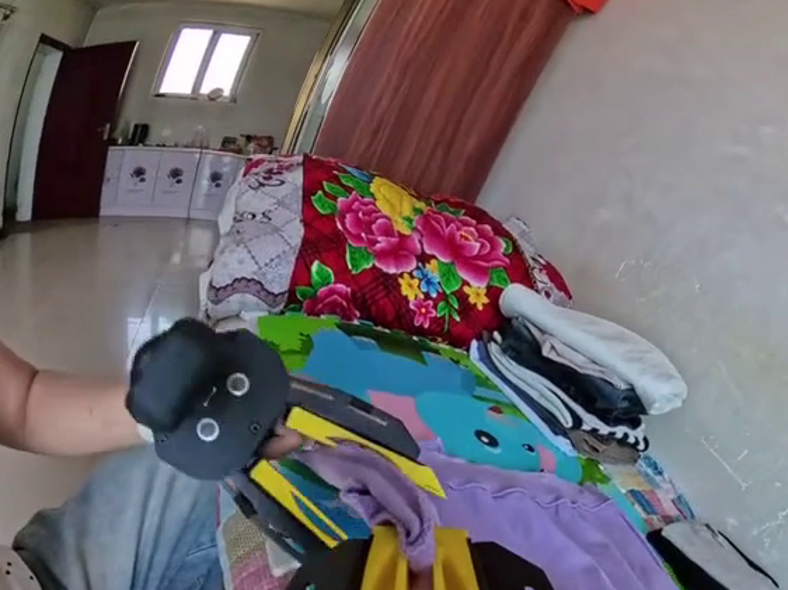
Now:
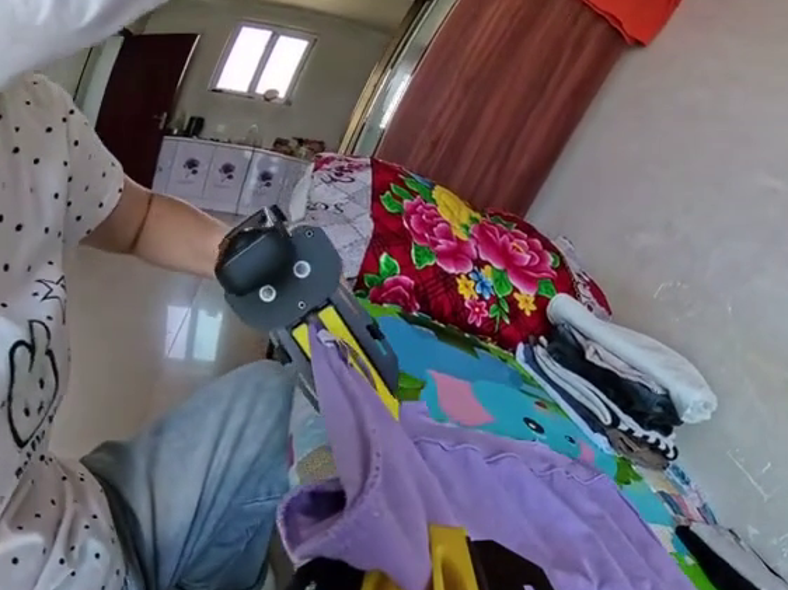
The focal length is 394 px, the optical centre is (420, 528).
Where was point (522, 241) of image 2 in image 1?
[470, 229]
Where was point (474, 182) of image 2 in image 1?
[420, 168]
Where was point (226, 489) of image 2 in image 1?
[163, 548]
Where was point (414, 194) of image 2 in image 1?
[349, 190]
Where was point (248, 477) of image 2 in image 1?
[185, 530]
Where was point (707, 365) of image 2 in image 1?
[676, 347]
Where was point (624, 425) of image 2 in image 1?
[587, 425]
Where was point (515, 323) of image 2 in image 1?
[466, 319]
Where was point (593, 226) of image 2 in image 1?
[548, 205]
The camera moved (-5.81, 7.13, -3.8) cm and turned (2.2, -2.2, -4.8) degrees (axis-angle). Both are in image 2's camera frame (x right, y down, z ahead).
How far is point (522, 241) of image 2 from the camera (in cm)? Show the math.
Same point in image 1: (470, 229)
Lens distortion: too large to triangulate
Depth by eye ≈ 95.4 cm
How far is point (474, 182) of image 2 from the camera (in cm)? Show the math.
Same point in image 1: (420, 168)
Lens distortion: too large to triangulate
Depth by eye ≈ 117.2 cm
